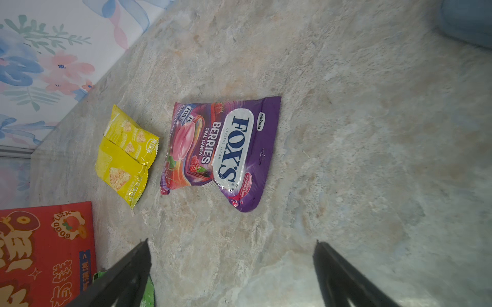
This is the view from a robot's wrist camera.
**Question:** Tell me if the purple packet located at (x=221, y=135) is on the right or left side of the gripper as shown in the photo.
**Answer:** Left

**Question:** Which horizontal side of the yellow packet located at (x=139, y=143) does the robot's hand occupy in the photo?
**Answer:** Right

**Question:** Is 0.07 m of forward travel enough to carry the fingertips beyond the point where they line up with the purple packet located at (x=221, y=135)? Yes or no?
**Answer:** No

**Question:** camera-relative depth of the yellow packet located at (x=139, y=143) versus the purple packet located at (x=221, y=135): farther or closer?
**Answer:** Farther

